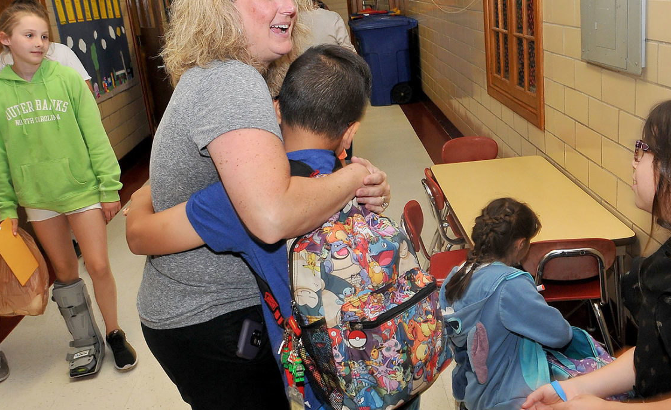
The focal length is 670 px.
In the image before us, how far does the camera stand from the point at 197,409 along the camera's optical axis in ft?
4.71

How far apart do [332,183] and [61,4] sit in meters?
5.20

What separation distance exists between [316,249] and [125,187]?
5.44 m

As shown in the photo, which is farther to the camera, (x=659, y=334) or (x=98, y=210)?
(x=98, y=210)

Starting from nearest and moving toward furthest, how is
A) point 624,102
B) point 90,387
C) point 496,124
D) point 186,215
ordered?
1. point 186,215
2. point 624,102
3. point 90,387
4. point 496,124

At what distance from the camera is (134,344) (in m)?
3.34

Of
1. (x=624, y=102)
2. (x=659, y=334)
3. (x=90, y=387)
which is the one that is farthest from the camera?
(x=90, y=387)

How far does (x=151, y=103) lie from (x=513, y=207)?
20.8ft

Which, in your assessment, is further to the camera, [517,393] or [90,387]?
[90,387]

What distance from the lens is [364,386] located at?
113cm

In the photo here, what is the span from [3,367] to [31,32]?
149 cm

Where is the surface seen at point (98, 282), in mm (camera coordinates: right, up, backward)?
(-1042, -347, -3096)

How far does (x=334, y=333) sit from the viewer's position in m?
1.11

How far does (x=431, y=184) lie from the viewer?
311 centimetres

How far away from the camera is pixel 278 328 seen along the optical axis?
1264 millimetres

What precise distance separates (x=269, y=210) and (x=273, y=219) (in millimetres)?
17

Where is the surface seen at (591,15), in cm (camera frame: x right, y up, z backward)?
(106, 79, -272)

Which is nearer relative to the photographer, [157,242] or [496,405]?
[157,242]

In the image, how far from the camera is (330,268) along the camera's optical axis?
1118 millimetres

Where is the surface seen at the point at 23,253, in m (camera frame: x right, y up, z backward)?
(-1.28, -0.20, -2.92)

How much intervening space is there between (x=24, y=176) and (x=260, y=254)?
212 centimetres

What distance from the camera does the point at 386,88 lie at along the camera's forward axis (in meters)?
9.41

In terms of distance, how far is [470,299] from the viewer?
78.7 inches
